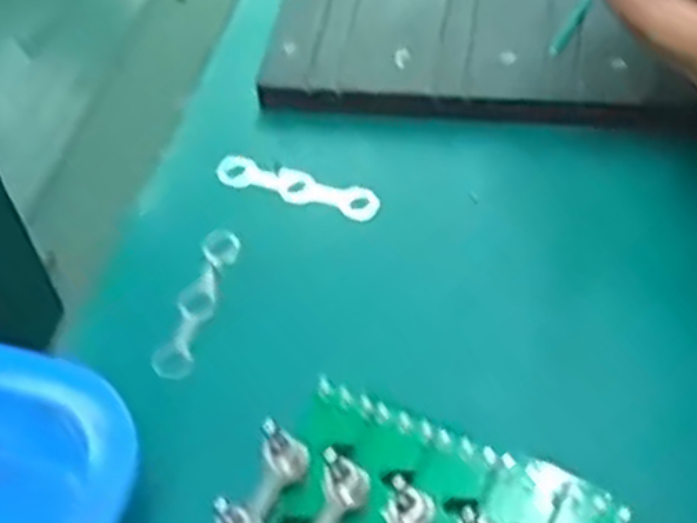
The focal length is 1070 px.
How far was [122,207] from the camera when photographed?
509mm

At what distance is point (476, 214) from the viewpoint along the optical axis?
0.493 m

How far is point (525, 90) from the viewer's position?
0.521m

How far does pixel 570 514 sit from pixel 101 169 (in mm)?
280

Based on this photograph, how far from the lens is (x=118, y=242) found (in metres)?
0.497

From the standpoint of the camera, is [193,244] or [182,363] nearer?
[182,363]

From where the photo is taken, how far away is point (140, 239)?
1.637ft

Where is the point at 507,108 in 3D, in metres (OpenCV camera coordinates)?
(0.076, -0.073, 0.513)

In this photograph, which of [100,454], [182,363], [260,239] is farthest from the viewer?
[260,239]

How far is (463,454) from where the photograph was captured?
1.293ft

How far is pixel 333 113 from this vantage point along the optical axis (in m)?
0.528

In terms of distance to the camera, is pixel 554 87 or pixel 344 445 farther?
pixel 554 87

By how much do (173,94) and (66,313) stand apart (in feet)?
0.451

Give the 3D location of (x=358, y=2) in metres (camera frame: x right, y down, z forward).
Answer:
(0.005, -0.138, 0.573)

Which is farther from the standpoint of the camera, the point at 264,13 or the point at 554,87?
the point at 264,13

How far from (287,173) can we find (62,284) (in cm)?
11.8

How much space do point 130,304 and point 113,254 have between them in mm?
30

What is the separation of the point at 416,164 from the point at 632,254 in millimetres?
108

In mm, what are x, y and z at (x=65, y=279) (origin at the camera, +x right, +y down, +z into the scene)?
(-128, 8, 483)

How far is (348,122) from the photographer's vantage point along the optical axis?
525 millimetres

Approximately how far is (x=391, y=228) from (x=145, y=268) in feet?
0.375

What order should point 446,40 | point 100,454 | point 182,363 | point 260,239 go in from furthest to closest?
point 446,40 > point 260,239 > point 182,363 > point 100,454

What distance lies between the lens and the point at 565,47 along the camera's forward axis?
53.7 cm
